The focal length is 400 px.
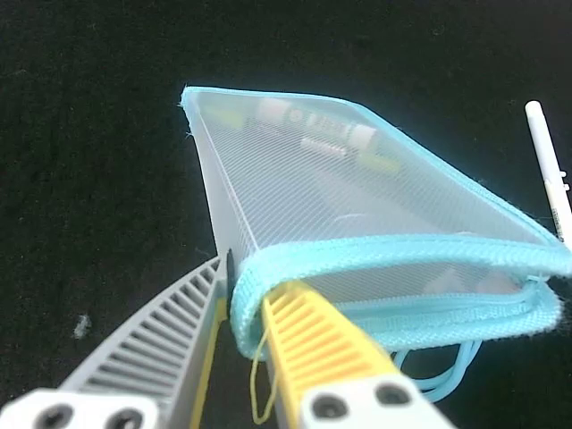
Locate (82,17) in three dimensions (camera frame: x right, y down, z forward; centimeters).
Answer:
(-20.2, -19.2, 40.2)

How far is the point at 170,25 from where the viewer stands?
404mm

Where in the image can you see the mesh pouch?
(340, 197)

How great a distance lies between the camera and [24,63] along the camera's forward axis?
371 millimetres

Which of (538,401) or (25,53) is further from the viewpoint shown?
(25,53)

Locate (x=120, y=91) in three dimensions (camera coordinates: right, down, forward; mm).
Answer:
(-147, -105, 359)

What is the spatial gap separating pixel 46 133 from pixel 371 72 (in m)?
0.291

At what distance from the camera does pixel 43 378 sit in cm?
24.3

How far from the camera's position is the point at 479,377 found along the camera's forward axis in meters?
0.253

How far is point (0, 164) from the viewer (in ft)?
1.038

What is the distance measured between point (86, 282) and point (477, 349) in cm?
26.1

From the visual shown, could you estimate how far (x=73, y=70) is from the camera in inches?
14.54

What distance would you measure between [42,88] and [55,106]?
1.09 inches

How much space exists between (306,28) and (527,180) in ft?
0.828

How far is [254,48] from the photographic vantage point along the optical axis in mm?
395

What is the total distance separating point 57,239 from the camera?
28.8 centimetres

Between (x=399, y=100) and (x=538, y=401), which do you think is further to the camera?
(x=399, y=100)
